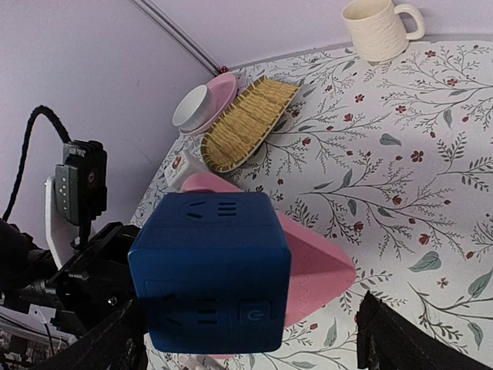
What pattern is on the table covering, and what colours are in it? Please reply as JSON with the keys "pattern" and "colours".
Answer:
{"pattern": "floral with branches and leaves", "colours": ["white", "red", "grey-green"]}
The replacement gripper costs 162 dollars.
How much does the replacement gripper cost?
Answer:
162 dollars
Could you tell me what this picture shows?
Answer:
A dark blue cube with socket-like slots and a power button mark is seen close up by a gripper, above a floral-patterned surface with a pale mug, a woven leaf-shaped dish and some pink items.
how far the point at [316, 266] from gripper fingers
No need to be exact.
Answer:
0.08 m.
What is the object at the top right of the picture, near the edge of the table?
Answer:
It is a cream-coloured mug with a handle.
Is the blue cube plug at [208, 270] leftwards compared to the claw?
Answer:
Yes.
